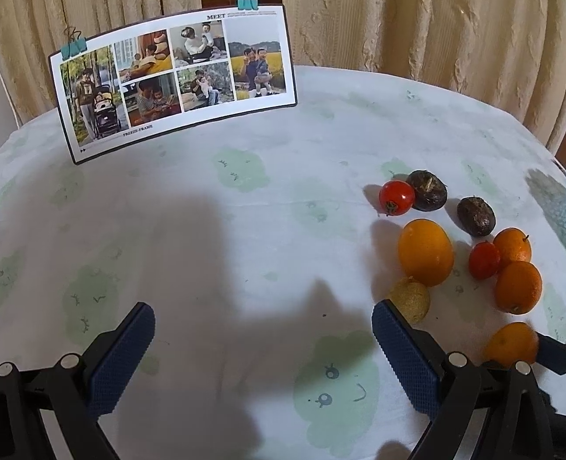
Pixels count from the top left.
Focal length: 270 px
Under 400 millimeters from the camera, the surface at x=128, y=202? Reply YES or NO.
YES.
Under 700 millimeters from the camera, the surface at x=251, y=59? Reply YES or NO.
YES.
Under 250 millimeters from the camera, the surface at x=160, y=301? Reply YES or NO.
YES.
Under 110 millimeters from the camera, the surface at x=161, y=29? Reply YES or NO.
NO.
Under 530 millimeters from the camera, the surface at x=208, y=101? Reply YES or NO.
YES.
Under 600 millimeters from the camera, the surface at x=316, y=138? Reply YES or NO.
YES.
